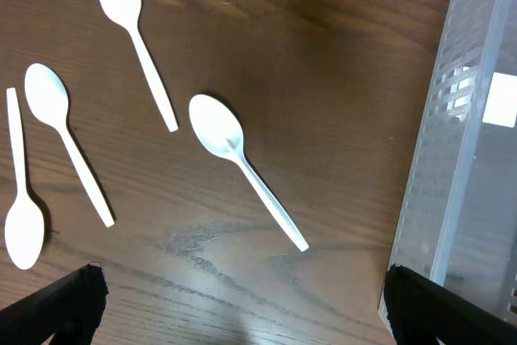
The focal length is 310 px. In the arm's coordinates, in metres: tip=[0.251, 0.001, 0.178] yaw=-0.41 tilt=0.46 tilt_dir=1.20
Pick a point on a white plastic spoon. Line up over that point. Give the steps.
White plastic spoon: at (123, 15)
Going straight down, the gripper lands at: (245, 210)
Offset right in the image ≈ -0.114 m
Offset up in the image ≈ 0.179 m
Image right, in the arm's axes = (cos(yaw), sin(yaw)) = (cos(-0.41), sin(-0.41)) = (0.917, -0.399)
Image up, in the arm's axes = (-sin(yaw), cos(yaw)) = (0.399, 0.917)
Move = offset right × image right + offset up × image up = -0.114 × (0.917, -0.399) + 0.179 × (0.399, 0.917) = (-0.033, 0.210) m
Target = tip + move = (0.251, 0.001) + (-0.033, 0.210) = (0.218, 0.211) m
Distance to move = √((-0.033)² + 0.210²) = 0.213 m
Lined up before the move (within 0.02 m)? 0.213 ≥ 0.02, so no
